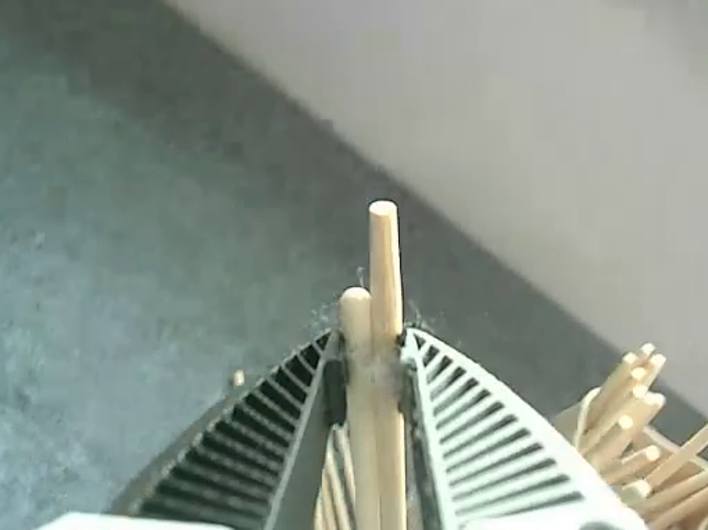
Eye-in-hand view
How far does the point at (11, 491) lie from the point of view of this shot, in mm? 293mm.
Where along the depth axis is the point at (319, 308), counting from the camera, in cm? 41.6cm.
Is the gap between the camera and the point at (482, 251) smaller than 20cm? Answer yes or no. No.
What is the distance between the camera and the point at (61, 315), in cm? 34.1cm.
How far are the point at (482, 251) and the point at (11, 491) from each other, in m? 0.361m.
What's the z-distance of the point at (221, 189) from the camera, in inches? 16.8in.
